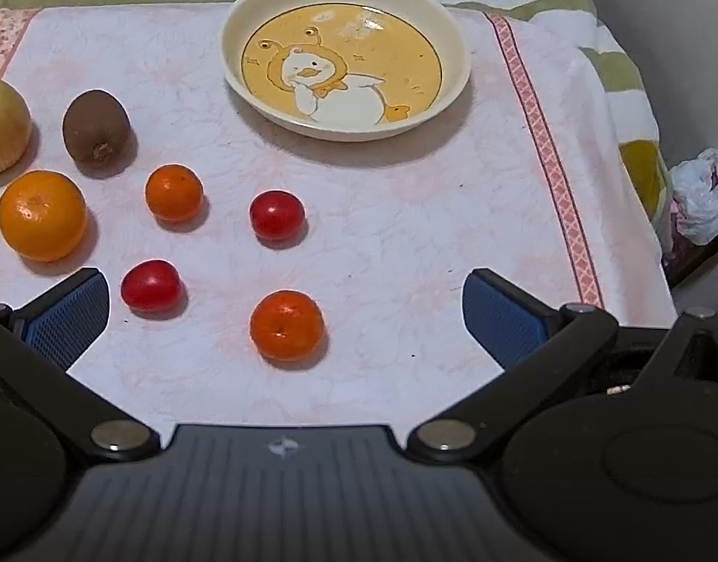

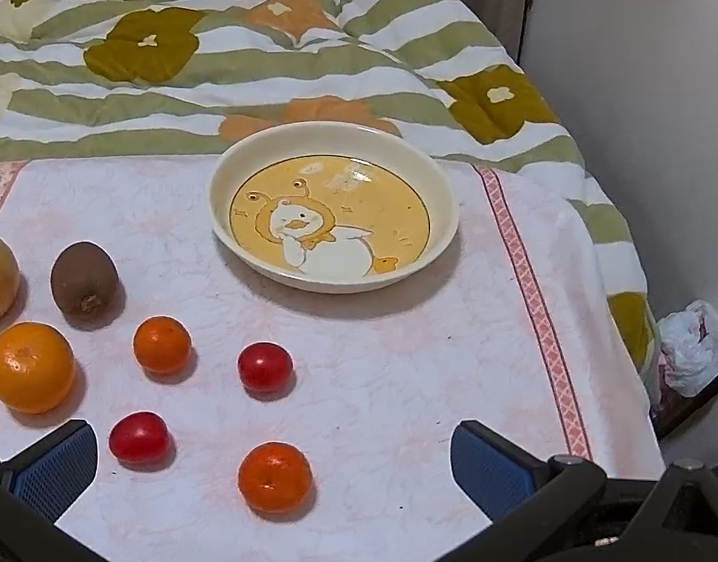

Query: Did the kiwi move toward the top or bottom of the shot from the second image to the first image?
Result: Top.
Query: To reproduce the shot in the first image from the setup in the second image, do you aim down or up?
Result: Down.
